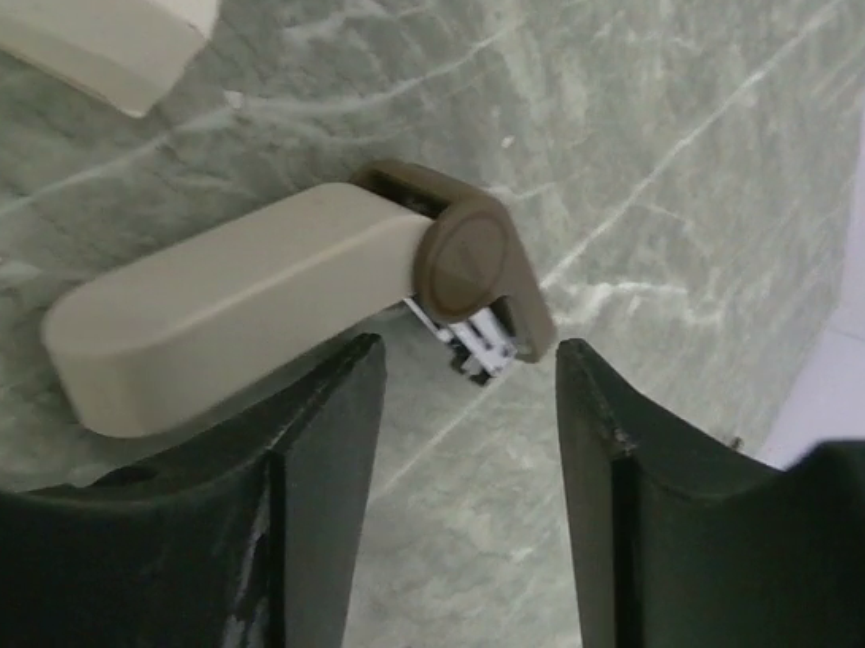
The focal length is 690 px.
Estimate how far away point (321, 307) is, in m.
0.111
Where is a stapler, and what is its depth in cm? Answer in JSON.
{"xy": [188, 323], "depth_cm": 9.6}
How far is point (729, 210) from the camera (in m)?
0.312
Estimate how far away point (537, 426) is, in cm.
23.5
